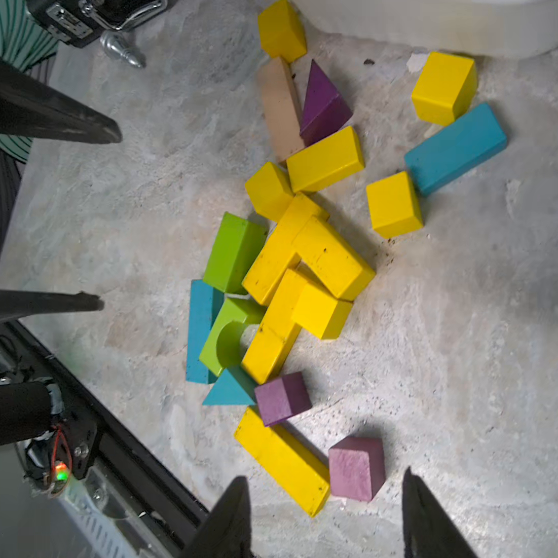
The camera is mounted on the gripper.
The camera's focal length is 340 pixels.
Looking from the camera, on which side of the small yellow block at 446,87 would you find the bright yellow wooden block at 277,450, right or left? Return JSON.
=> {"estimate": "left"}
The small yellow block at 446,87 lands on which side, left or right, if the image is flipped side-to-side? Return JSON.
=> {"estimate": "left"}
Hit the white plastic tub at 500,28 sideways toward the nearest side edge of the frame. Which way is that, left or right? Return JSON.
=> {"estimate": "right"}
